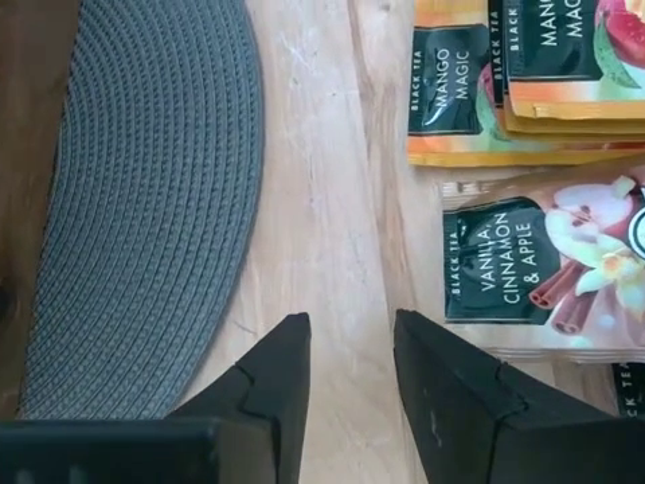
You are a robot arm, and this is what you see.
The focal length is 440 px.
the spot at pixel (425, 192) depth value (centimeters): 15.4
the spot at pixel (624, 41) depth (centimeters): 12.3
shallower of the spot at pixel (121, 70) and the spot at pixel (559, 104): spot at pixel (559, 104)
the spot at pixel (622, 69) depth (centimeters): 12.3
